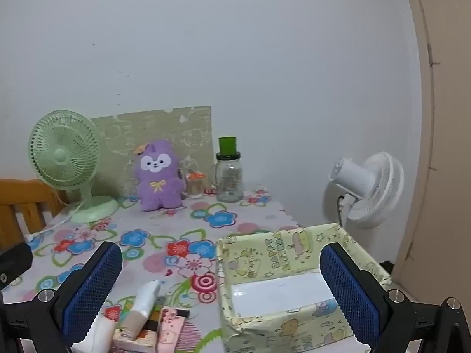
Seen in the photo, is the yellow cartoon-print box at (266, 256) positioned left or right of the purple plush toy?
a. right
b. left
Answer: a. right
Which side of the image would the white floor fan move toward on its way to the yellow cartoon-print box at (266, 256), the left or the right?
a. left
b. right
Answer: a. left
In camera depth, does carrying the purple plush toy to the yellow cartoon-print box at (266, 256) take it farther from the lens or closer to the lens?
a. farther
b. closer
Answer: b. closer
